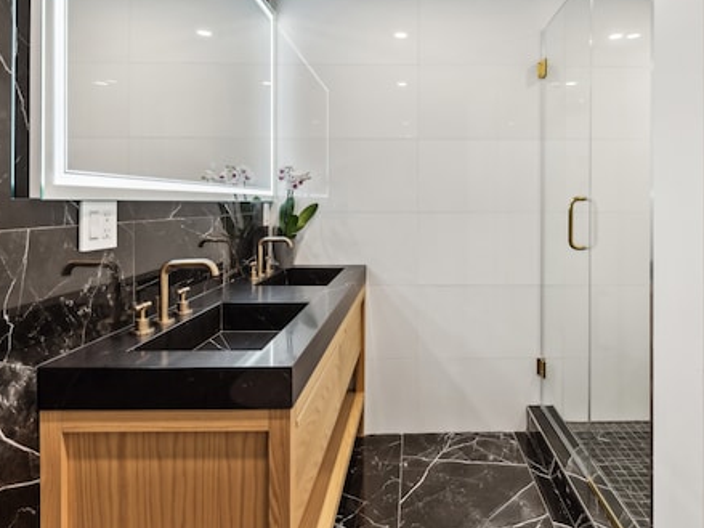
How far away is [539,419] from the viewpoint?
2.76m

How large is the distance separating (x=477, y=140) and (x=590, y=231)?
36.5 inches

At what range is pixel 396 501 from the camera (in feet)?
7.64

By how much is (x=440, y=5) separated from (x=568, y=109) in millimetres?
971

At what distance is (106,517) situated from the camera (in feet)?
4.14

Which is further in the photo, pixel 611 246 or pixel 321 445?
pixel 611 246

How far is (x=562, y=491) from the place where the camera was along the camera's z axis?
2.28 metres

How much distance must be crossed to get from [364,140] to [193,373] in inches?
76.8

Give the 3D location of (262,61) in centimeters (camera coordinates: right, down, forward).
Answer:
(-43, -100, 269)

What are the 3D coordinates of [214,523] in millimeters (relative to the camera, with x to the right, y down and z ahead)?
(-295, 566, 1253)

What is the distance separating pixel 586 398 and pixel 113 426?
1.83 metres

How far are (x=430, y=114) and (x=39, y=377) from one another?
7.24ft

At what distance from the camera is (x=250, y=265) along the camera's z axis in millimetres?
2623

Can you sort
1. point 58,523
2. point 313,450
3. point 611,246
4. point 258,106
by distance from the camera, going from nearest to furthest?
point 58,523 < point 313,450 < point 611,246 < point 258,106

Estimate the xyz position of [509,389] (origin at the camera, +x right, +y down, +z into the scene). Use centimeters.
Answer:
(86, 68, 292)

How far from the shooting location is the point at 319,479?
2.00m

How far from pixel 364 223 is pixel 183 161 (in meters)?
1.21

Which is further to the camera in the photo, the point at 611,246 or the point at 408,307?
the point at 408,307

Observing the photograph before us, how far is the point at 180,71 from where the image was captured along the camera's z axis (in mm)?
1881

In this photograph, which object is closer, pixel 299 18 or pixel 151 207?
pixel 151 207

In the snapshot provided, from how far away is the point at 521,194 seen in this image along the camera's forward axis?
283 cm

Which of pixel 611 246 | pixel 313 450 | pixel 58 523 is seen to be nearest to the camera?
pixel 58 523

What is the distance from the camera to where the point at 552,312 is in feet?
8.89
